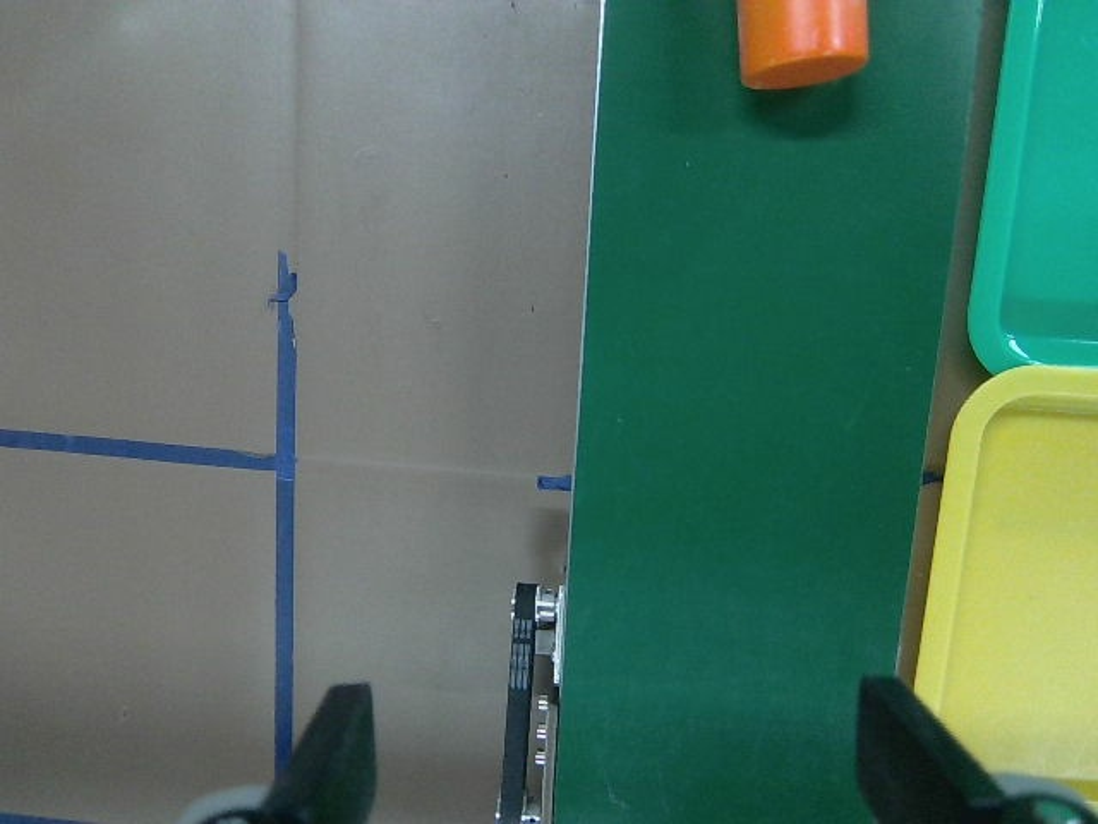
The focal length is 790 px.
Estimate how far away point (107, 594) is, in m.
0.451
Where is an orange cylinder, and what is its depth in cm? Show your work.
Pixel: (795, 42)
Edge pixels: (740, 44), (868, 44)
Apparent size = 868 - 740 = 128 px
Actual size ≈ 4.7 cm
Distance from the camera = focal length × actual size / apparent size = 790 × 4.7 / 128 = 29.0 cm
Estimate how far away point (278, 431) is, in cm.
42.9
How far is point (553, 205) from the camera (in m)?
0.400
